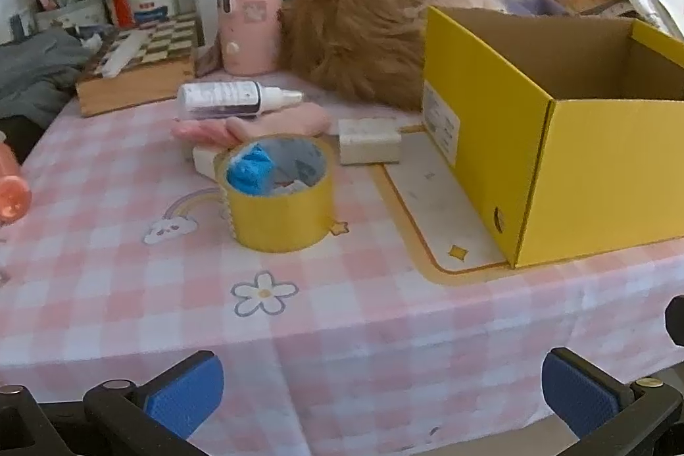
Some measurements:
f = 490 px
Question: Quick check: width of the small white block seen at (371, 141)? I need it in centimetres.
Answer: 5.2cm.

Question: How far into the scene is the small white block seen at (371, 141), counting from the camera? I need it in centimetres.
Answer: 40.2cm.

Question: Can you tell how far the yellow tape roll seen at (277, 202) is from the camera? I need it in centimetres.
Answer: 30.5cm.

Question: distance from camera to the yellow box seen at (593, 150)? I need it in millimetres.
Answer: 266mm.

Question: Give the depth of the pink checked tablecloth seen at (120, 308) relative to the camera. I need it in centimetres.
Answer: 28.1cm.

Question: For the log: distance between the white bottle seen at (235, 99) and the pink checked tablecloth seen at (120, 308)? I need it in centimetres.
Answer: 21.3cm.

